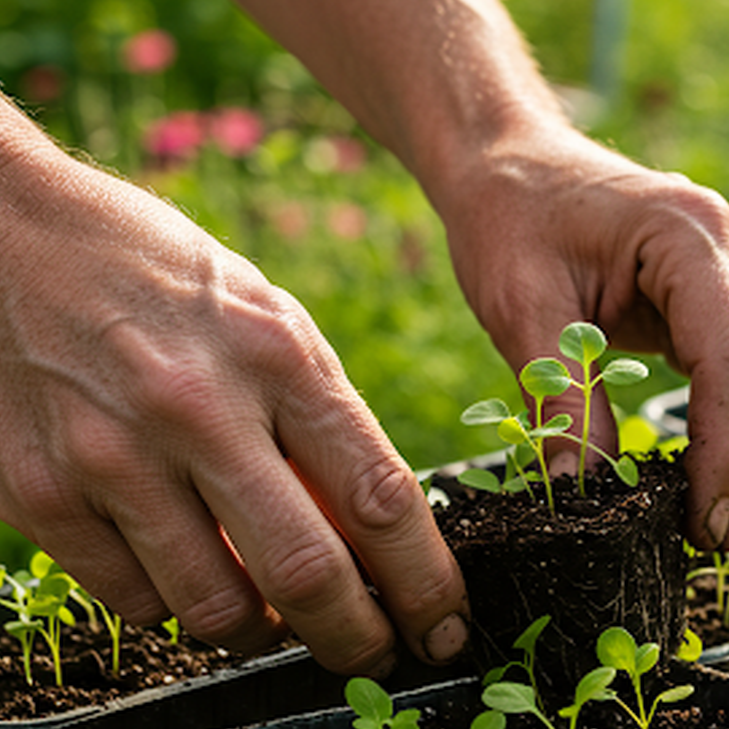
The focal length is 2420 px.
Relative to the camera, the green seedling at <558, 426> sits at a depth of 24.9 inches.
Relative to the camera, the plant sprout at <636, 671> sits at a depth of 23.4 inches.
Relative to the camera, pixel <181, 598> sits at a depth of 22.4 inches.
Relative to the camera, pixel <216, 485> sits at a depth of 21.9 inches.
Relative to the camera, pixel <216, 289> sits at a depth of 22.2 inches.
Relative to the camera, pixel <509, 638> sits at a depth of 24.9 inches.
